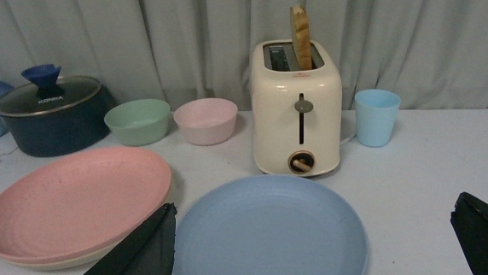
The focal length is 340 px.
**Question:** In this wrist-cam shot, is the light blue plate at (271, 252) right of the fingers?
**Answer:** Nope

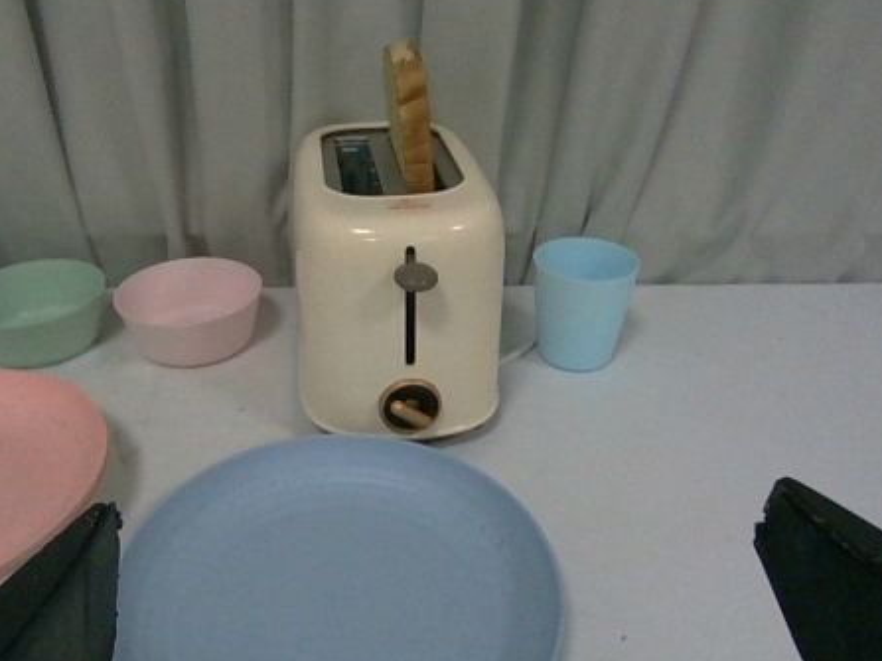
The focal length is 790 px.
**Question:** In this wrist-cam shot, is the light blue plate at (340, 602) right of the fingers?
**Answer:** Nope

